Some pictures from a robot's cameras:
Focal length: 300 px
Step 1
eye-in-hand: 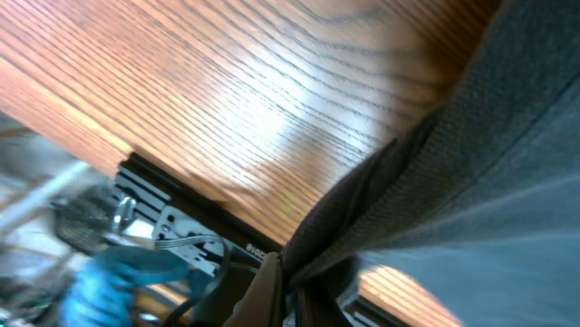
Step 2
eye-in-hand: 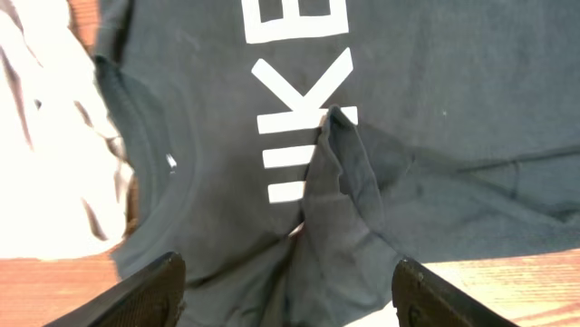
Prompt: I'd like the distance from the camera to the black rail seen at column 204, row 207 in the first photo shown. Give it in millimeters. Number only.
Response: 255

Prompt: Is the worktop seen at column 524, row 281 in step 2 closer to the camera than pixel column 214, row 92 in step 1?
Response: no

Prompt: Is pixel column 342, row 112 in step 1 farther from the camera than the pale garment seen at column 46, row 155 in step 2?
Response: no

